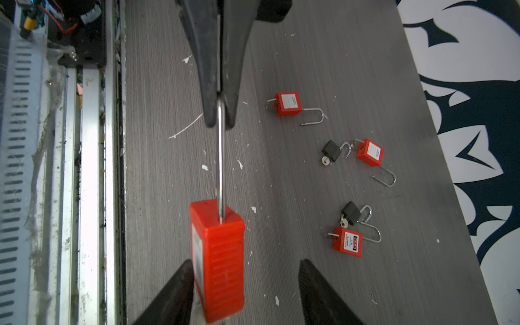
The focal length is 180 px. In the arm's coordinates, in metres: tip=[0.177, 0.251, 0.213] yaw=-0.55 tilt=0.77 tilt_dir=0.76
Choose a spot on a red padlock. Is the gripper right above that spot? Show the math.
Red padlock: pixel (217, 239)
Spot straight below the gripper: (245, 268)
Offset right in the image ≈ -0.016 m
Offset up in the image ≈ 0.015 m
Image right, in the arm's axes = (cos(yaw), sin(yaw)) = (cos(-0.55), sin(-0.55)) = (0.853, -0.523)
Image up, in the arm's axes = (-sin(yaw), cos(yaw)) = (0.523, 0.853)
Move = offset right × image right + offset up × image up = -0.016 × (0.853, -0.523) + 0.015 × (0.523, 0.853) = (-0.006, 0.021) m
New position = tip + move = (0.177, 0.251) + (-0.006, 0.021) = (0.171, 0.272) m
Length of the move = √((-0.006)² + 0.021²) = 0.022 m
Lined up (within 0.02 m)? 0.022 ≥ 0.02, so no
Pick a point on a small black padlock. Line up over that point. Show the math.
Small black padlock: pixel (331, 150)
Spot straight below the gripper: (245, 268)
Offset right in the image ≈ 0.221 m
Offset up in the image ≈ 0.141 m
Image right, in the arm's axes = (cos(yaw), sin(yaw)) = (cos(-0.55), sin(-0.55)) = (0.853, -0.523)
Image up, in the arm's axes = (-sin(yaw), cos(yaw)) = (0.523, 0.853)
Move = offset right × image right + offset up × image up = 0.221 × (0.853, -0.523) + 0.141 × (0.523, 0.853) = (0.262, 0.005) m
New position = tip + move = (0.177, 0.251) + (0.262, 0.005) = (0.439, 0.256) m
Length of the move = √(0.262² + 0.005²) = 0.262 m
Lined up to begin with (within 0.02 m)? 0.262 ≥ 0.02, so no
